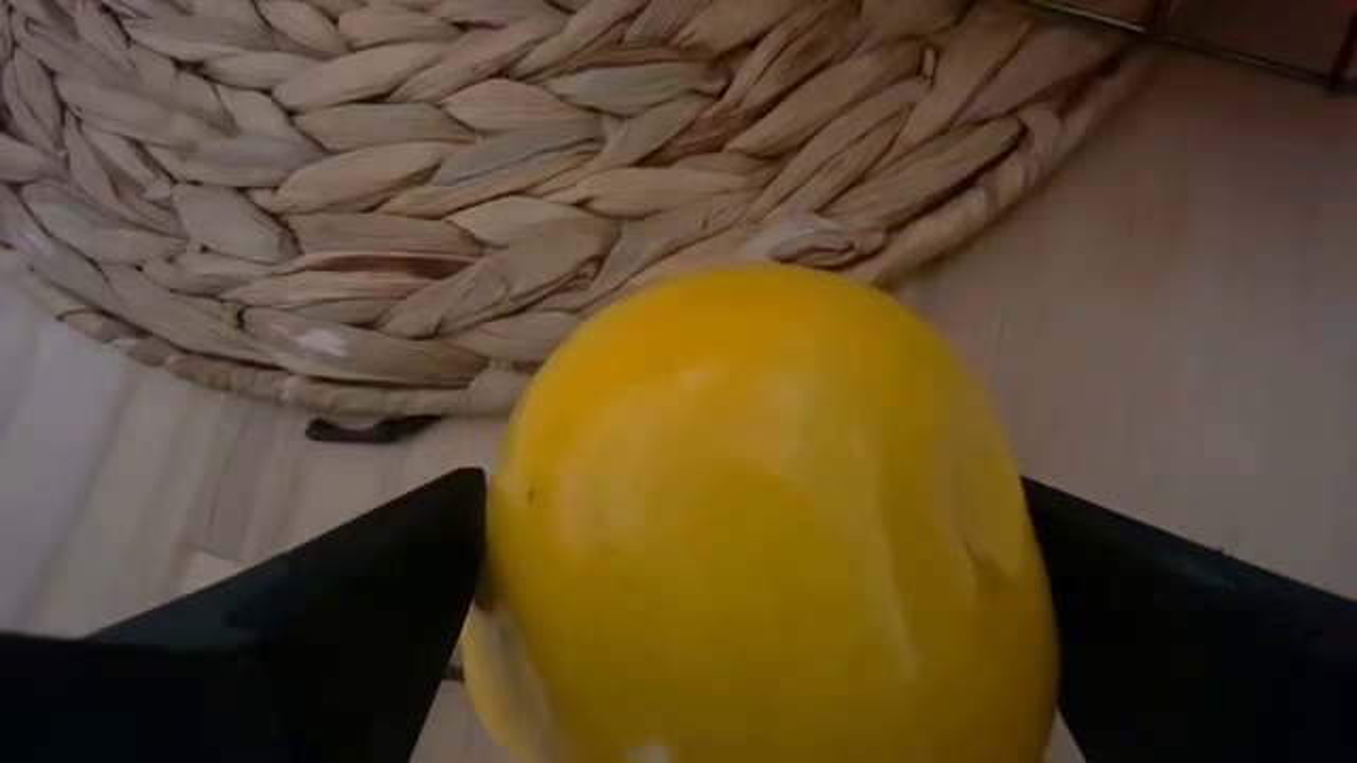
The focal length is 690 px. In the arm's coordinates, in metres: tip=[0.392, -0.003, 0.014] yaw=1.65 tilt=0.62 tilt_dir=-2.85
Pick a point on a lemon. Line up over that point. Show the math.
Lemon: at (758, 522)
Where the gripper would land: (746, 507)
Gap right in the picture ≈ 0.004 m
Gap up in the picture ≈ -0.005 m
Picture right, in the arm's axes = (cos(yaw), sin(yaw)) = (cos(1.65), sin(1.65)) = (-0.079, 0.997)
Picture up, in the arm's axes = (-sin(yaw), cos(yaw)) = (-0.997, -0.079)
Move = gap right × picture right + gap up × picture up = 0.004 × (-0.079, 0.997) + (-0.005) × (-0.997, -0.079) = (0.005, 0.004) m
Goal = tip + move = (0.392, -0.003) + (0.005, 0.004) = (0.397, 0.001) m
Length of the move = √(0.005² + 0.004²) = 0.006 m
Lined up before moving (within 0.02 m)? 0.006 < 0.02, so yes
